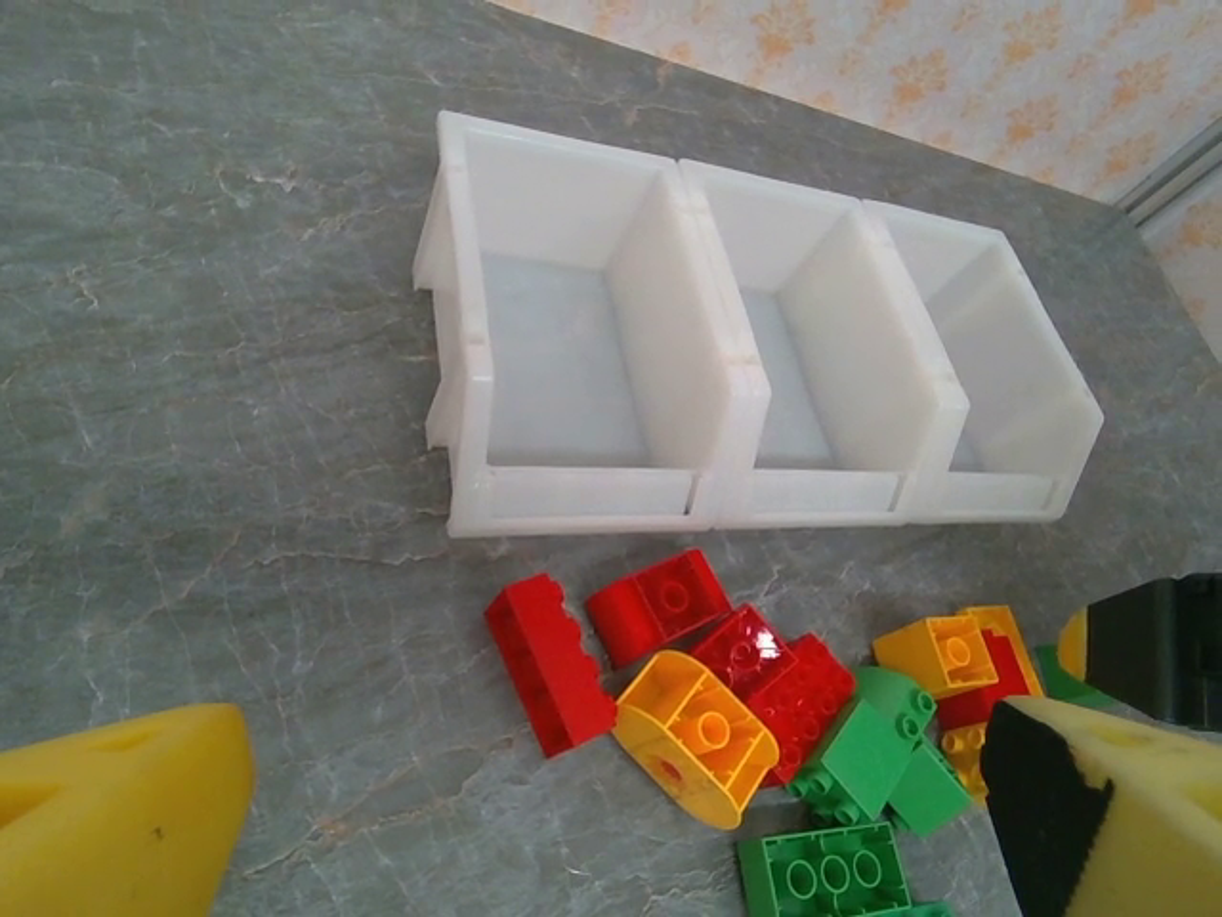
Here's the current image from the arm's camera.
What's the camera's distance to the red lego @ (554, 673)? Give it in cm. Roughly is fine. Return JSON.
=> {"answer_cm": 28}
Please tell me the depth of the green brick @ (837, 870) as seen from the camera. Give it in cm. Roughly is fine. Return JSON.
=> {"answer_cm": 29}
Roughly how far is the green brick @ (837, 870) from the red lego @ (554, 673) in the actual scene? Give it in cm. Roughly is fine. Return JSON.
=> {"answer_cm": 14}
